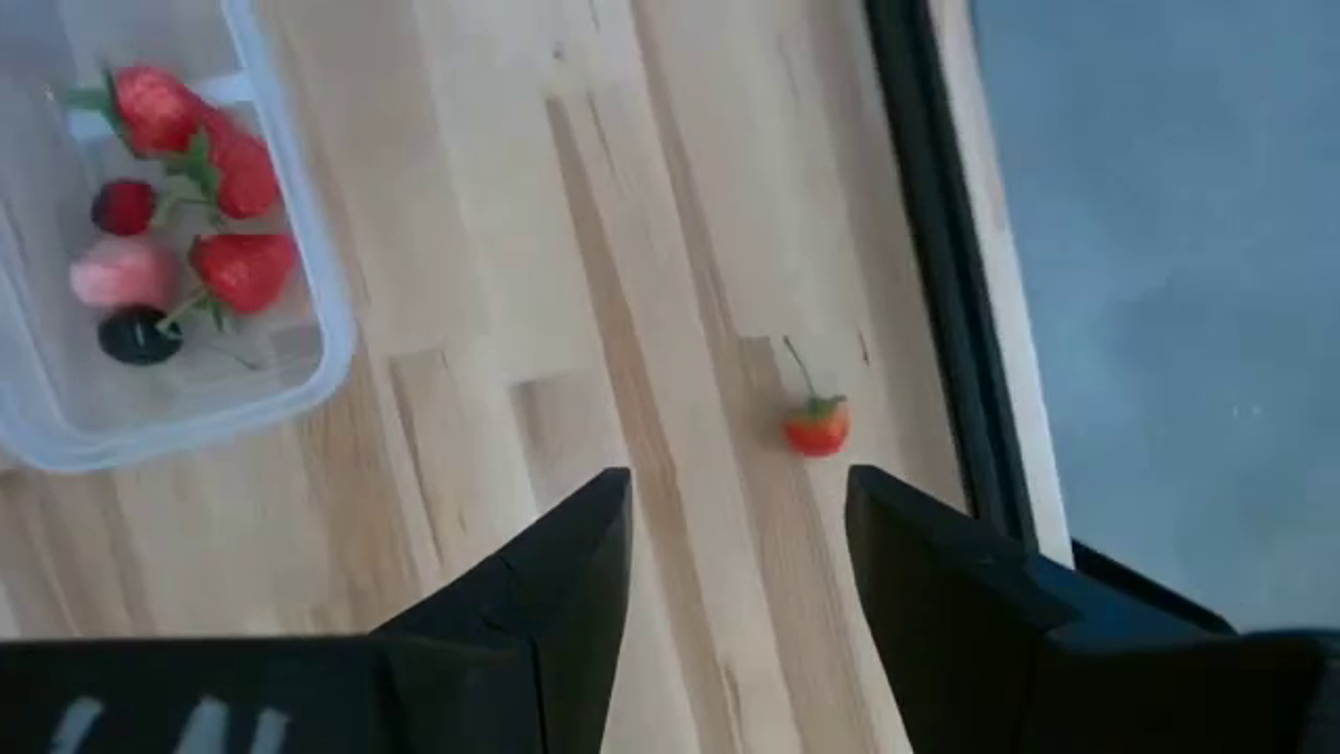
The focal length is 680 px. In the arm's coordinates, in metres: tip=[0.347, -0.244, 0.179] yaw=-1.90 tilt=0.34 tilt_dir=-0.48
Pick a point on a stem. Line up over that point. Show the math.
Stem: pixel (784, 336)
Going straight down, the gripper lands at: (685, 412)
Error right in the picture ≈ 0.043 m
Error up in the picture ≈ 0.033 m
Picture right, in the arm's axes = (cos(yaw), sin(yaw)) = (cos(-1.90), sin(-1.90)) = (-0.323, -0.946)
Picture up, in the arm's axes = (-sin(yaw), cos(yaw)) = (0.946, -0.323)
Move = error right × picture right + error up × picture up = 0.043 × (-0.323, -0.946) + 0.033 × (0.946, -0.323) = (0.017, -0.051) m
Goal = tip + move = (0.347, -0.244) + (0.017, -0.051) = (0.364, -0.295) m
Length of the move = √(0.017² + (-0.051)²) = 0.054 m
Lined up to begin with (within 0.02 m)? 0.054 ≥ 0.02, so no
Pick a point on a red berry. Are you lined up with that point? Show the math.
Red berry: pixel (122, 202)
Going straight down, the gripper lands at: (685, 412)
Error right in the picture ≈ -0.221 m
Error up in the picture ≈ 0.084 m
Picture right, in the arm's axes = (cos(yaw), sin(yaw)) = (cos(-1.90), sin(-1.90)) = (-0.323, -0.946)
Picture up, in the arm's axes = (-sin(yaw), cos(yaw)) = (0.946, -0.323)
Move = error right × picture right + error up × picture up = -0.221 × (-0.323, -0.946) + 0.084 × (0.946, -0.323) = (0.151, 0.182) m
Goal = tip + move = (0.347, -0.244) + (0.151, 0.182) = (0.498, -0.062) m
Length of the move = √(0.151² + 0.182²) = 0.236 m
Lined up (within 0.02 m)? 0.236 ≥ 0.02, so no
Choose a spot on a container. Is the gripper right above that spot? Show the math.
Container: pixel (95, 411)
Going straight down, the gripper lands at: (685, 412)
Error right in the picture ≈ -0.244 m
Error up in the picture ≈ 0.002 m
Picture right, in the arm's axes = (cos(yaw), sin(yaw)) = (cos(-1.90), sin(-1.90)) = (-0.323, -0.946)
Picture up, in the arm's axes = (-sin(yaw), cos(yaw)) = (0.946, -0.323)
Move = error right × picture right + error up × picture up = -0.244 × (-0.323, -0.946) + 0.002 × (0.946, -0.323) = (0.081, 0.230) m
Goal = tip + move = (0.347, -0.244) + (0.081, 0.230) = (0.428, -0.014) m
Length of the move = √(0.081² + 0.230²) = 0.244 m
Lined up (within 0.02 m)? 0.244 ≥ 0.02, so no
